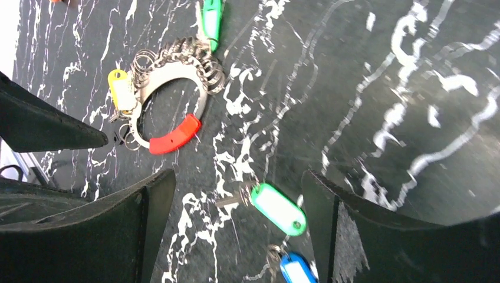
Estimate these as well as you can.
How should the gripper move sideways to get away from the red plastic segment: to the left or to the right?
right
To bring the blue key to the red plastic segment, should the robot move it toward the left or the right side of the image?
left
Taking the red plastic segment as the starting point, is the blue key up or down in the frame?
down
